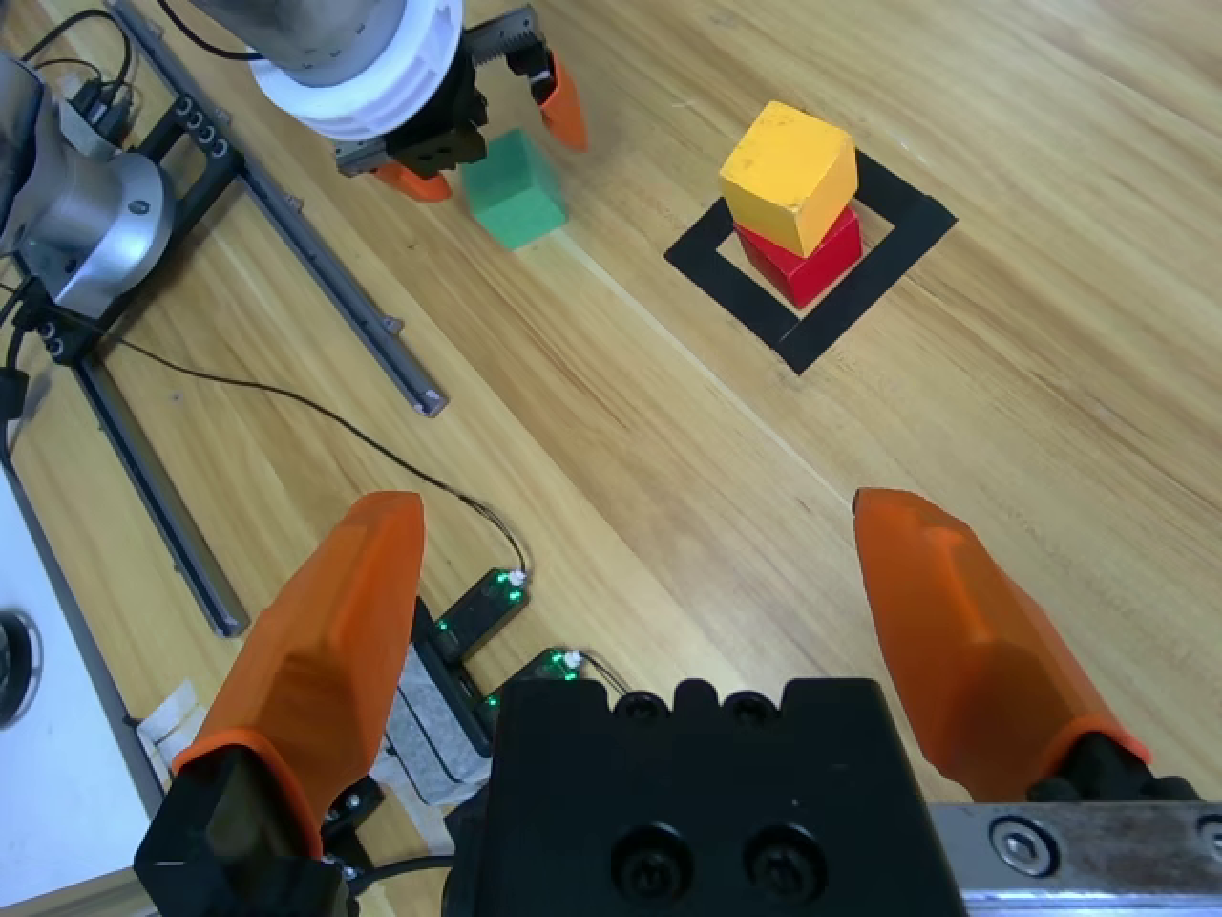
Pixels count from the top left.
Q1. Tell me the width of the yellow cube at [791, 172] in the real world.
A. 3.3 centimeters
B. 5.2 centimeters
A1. B.

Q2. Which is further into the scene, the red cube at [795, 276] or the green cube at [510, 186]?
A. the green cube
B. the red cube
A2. A.

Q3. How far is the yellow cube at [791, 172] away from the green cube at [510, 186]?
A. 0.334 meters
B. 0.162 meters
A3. B.

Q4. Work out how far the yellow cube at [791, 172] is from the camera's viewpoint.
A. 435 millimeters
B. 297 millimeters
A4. B.

